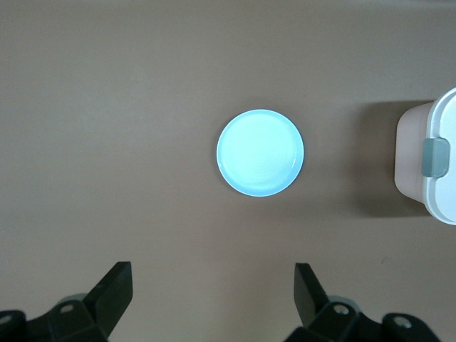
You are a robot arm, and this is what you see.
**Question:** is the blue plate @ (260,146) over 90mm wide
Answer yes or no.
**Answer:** yes

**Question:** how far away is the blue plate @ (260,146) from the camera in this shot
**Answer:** The camera is separated from the blue plate @ (260,146) by 601mm.

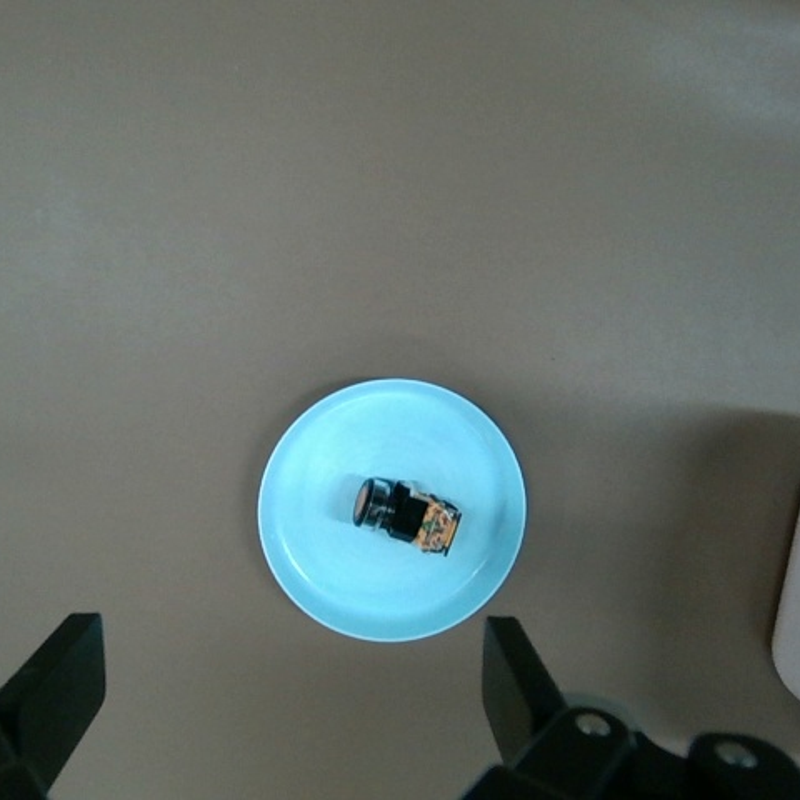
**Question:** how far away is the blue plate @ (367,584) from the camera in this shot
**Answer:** The camera is separated from the blue plate @ (367,584) by 468mm.

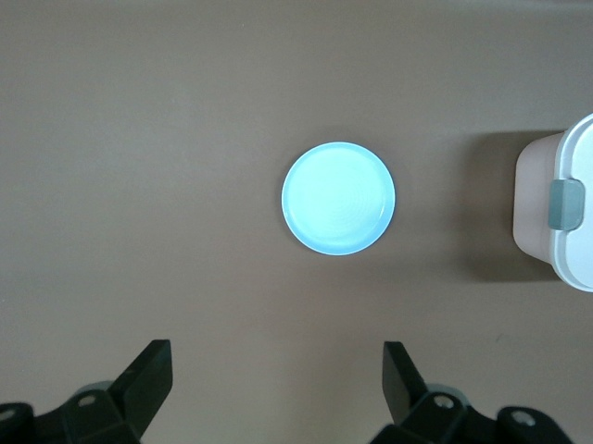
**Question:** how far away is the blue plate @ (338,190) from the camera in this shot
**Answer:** The camera is separated from the blue plate @ (338,190) by 601mm.

